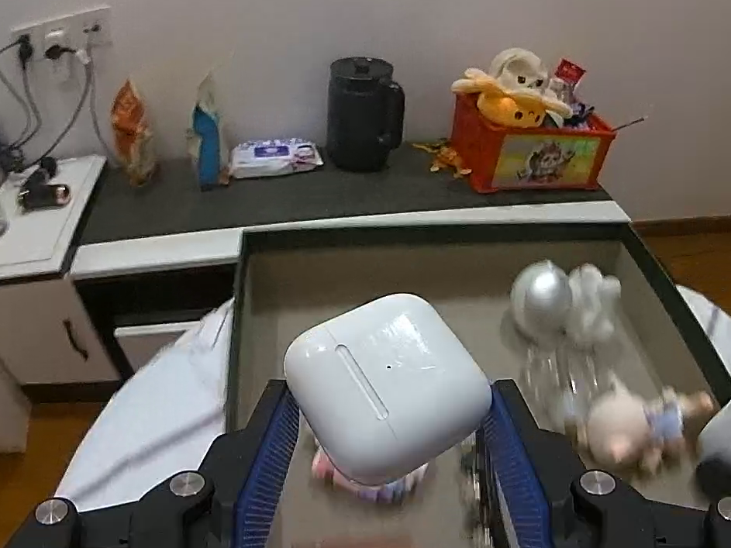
Not the length, the width: how wide is the white earbud case? Tell me briefly. The span of the white earbud case from edge to edge is 43 millimeters.
What's the depth to the white earbud case? Tell me briefly. Seen from the camera, the white earbud case lies at a depth of 112 millimeters.
